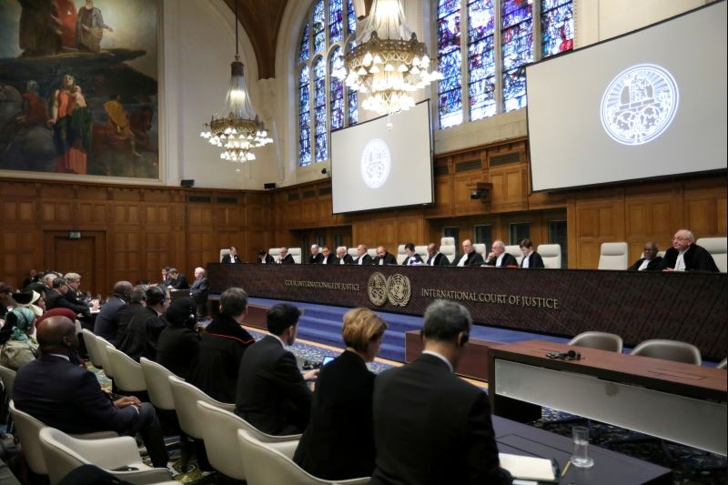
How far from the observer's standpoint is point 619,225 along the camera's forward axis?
855cm

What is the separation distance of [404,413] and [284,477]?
0.51 metres

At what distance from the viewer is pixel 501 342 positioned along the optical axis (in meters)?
5.59

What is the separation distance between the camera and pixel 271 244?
55.9ft

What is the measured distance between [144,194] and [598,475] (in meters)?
15.0

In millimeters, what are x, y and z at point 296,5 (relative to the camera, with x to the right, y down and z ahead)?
(-1970, -6902, 15867)

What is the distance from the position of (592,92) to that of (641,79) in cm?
76

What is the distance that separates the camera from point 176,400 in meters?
3.06

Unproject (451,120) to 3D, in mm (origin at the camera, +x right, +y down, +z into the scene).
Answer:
(1865, -2589, 11594)

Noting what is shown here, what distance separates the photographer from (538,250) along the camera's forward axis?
823 centimetres

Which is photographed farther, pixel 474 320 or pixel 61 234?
pixel 61 234

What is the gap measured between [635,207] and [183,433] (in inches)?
293

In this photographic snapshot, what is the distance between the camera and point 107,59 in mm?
14570

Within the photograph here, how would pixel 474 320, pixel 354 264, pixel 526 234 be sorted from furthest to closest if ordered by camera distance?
pixel 526 234
pixel 354 264
pixel 474 320

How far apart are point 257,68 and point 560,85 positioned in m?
10.8

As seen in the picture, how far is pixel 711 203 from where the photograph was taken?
747 centimetres

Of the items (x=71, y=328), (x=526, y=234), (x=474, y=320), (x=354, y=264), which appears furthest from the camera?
(x=526, y=234)

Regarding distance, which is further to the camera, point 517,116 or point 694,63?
point 517,116

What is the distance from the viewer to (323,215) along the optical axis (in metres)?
15.0

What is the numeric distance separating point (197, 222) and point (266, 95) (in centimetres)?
447

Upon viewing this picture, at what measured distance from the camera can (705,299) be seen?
4.68 metres

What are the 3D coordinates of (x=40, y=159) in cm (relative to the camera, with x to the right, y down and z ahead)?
(-806, -206, 1361)

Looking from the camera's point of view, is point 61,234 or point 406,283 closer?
point 406,283
